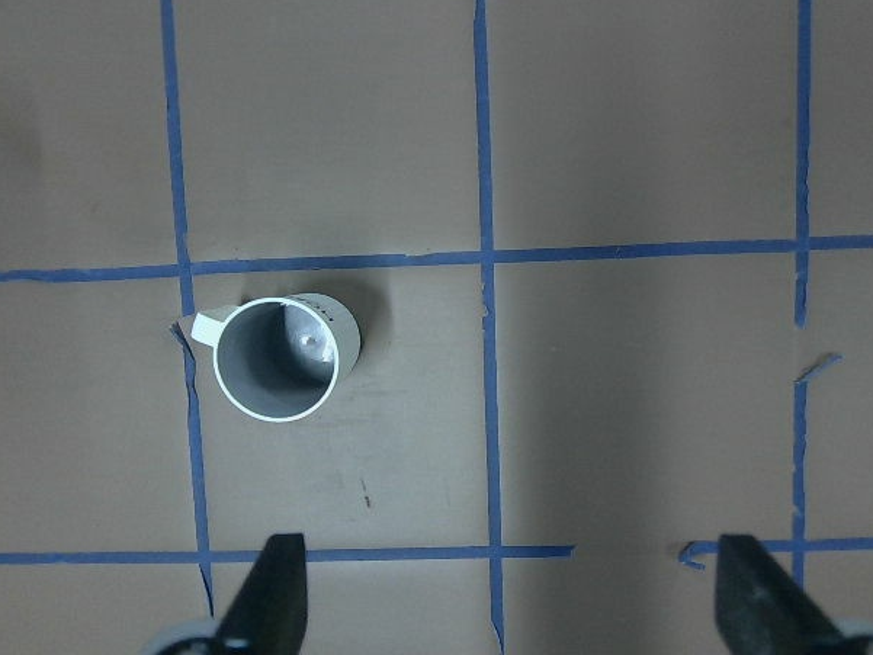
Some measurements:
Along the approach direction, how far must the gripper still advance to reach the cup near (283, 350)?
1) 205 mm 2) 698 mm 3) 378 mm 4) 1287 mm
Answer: 3)
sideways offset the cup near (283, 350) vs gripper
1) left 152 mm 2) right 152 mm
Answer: 1)
